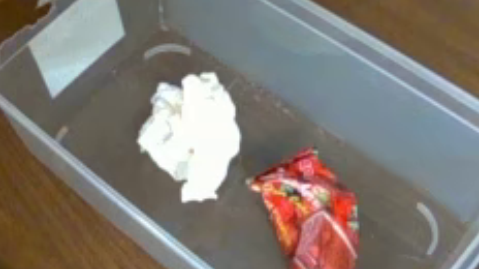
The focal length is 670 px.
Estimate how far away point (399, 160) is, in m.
0.48
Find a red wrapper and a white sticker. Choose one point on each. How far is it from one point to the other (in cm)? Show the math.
Red wrapper: pixel (310, 205), depth: about 44.9 cm
White sticker: pixel (87, 30), depth: about 50.1 cm
Gap across the image: about 20.4 cm
Depth gap = 50.1 - 44.9 = 5.2 cm
Total distance = sqrt(gap across the image^2 + depth gap^2) = sqrt(20.4^2 + 5.2^2) = 21.1 cm
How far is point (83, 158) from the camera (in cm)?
52.1
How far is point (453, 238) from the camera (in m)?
0.46
